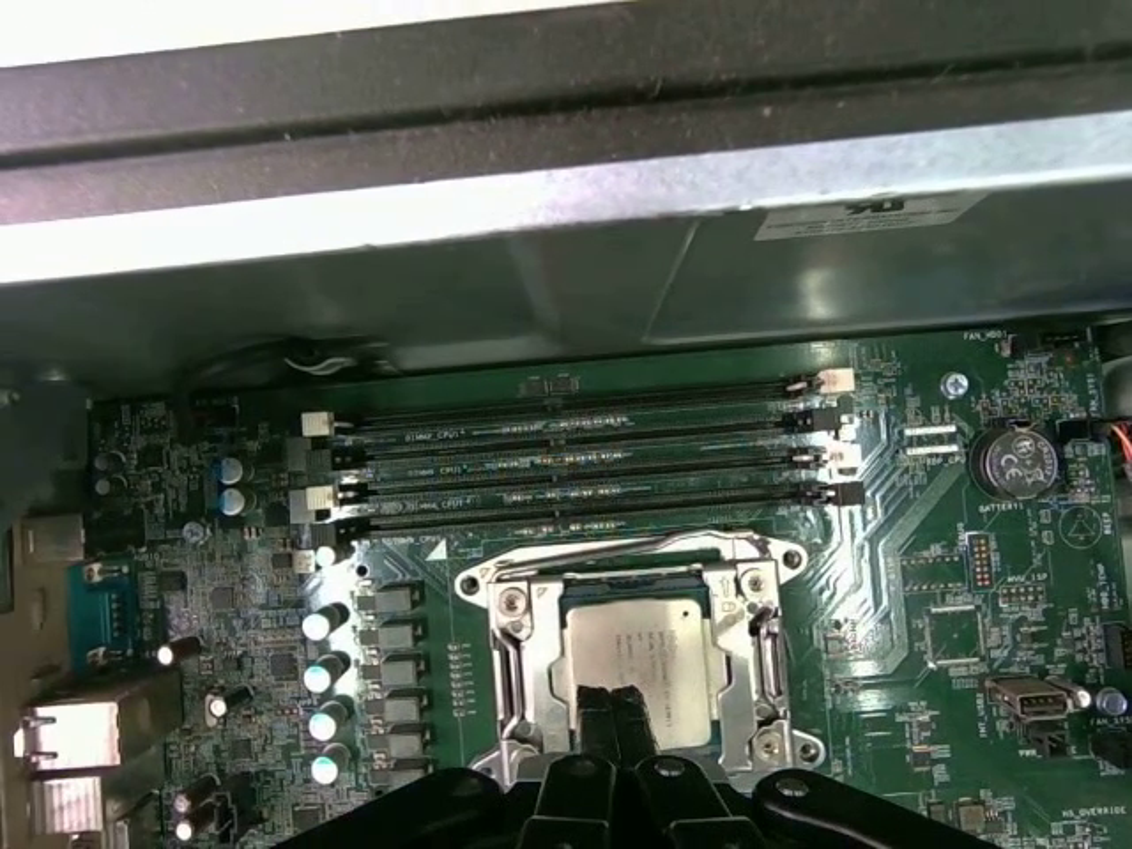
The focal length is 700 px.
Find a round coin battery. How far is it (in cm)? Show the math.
Location: (1012, 464)
Endpoints: (982, 432), (1044, 493)
Size in the image = √((1044 − 982)² + (493 − 432)²) = 87 px
True size ≈ 2.3 cm
Depth = focal length × true size / size in the image = 700 × 2.3 / 87 = 18.5 cm
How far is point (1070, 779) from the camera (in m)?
0.199
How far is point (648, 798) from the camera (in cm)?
10.3
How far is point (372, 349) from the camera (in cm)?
19.0
